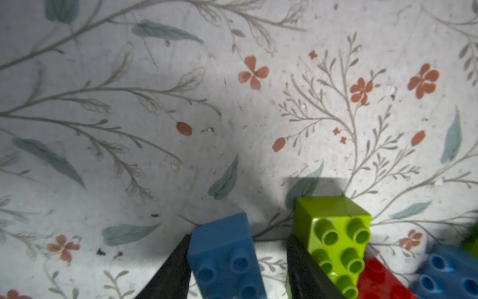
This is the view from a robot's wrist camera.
1. If the green brick seen at (x=333, y=232) slid steadily leftward across the picture while the small blue brick seen at (x=222, y=256) stayed put, would their side-to-side gap shrink at first?
yes
2. A pointer held at the green brick seen at (x=333, y=232) should indicate the small blue brick seen at (x=222, y=256). Which way in the image does it aim horizontally, right or left?
left
